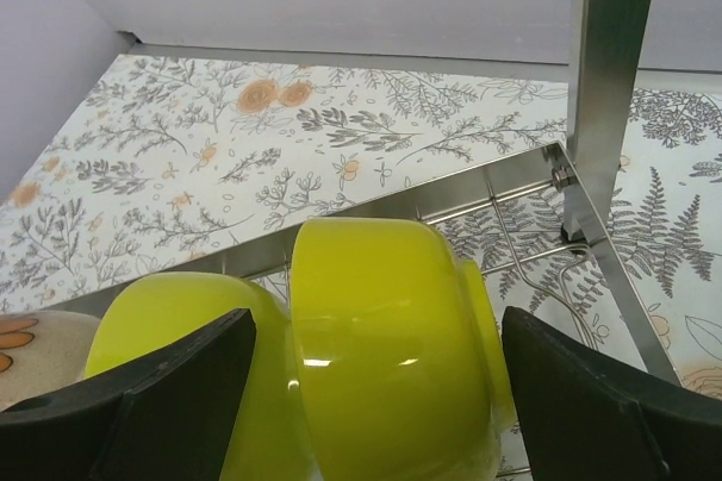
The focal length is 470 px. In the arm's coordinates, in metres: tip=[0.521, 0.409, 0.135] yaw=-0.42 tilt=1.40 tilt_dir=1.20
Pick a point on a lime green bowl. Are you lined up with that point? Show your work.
Lime green bowl: at (400, 364)
Going straight down, the gripper lands at: (377, 314)
Gap right in the image ≈ 0.014 m
Gap up in the image ≈ -0.024 m
Image right, in the arm's axes = (cos(yaw), sin(yaw)) = (cos(-0.42), sin(-0.42)) = (0.913, -0.408)
Image up, in the arm's axes = (-sin(yaw), cos(yaw)) = (0.408, 0.913)
Move = gap right · image right + gap up · image up = 0.014 · (0.913, -0.408) + (-0.024) · (0.408, 0.913) = (0.003, -0.028) m
Goal = tip + move = (0.521, 0.409) + (0.003, -0.028) = (0.524, 0.381) m
Length of the move = √(0.003² + (-0.028)²) = 0.028 m
Lined up (within 0.02 m)? 0.028 ≥ 0.02, so no
